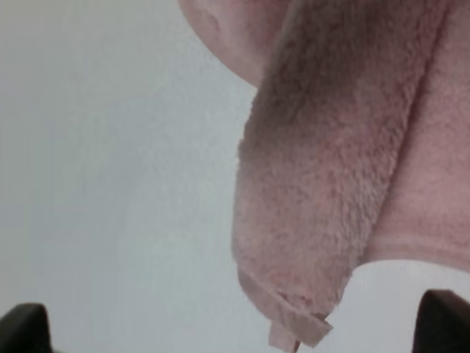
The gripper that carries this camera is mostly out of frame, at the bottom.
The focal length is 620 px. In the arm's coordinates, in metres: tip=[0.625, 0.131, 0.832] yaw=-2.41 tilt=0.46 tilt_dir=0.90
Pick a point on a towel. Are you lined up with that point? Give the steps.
Towel: pixel (415, 183)
Spot straight below the gripper: (329, 187)
Gap right in the picture ≈ 0.025 m
Gap up in the picture ≈ 0.015 m
Picture right, in the arm's axes = (cos(yaw), sin(yaw)) = (cos(-2.41), sin(-2.41)) = (-0.744, -0.668)
Picture up, in the arm's axes = (-sin(yaw), cos(yaw)) = (0.668, -0.744)
Move = gap right × picture right + gap up × picture up = 0.025 × (-0.744, -0.668) + 0.015 × (0.668, -0.744) = (-0.009, -0.028) m
New position = tip + move = (0.625, 0.131) + (-0.009, -0.028) = (0.616, 0.103) m
Length of the move = √((-0.009)² + (-0.028)²) = 0.029 m
Lined up (within 0.02 m)? 0.029 ≥ 0.02, so no
